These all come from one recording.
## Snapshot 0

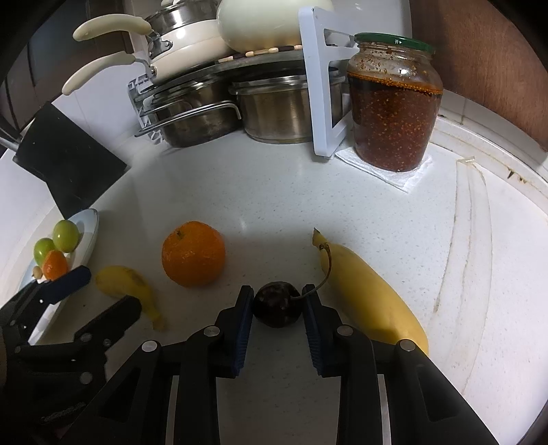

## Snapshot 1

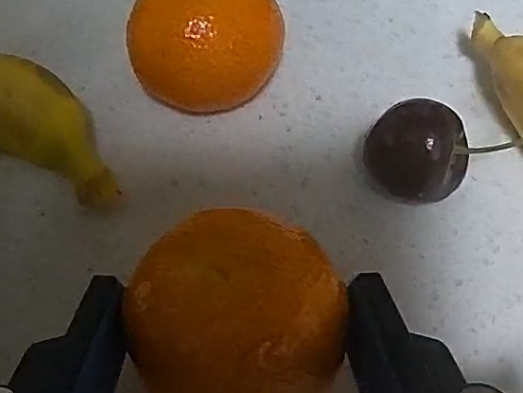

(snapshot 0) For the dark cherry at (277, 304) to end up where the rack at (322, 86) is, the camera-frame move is 1.5 inches to the right, 6.4 inches up and 1.5 inches forward.
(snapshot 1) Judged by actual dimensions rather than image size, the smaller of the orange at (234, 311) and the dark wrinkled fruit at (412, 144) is the dark wrinkled fruit.
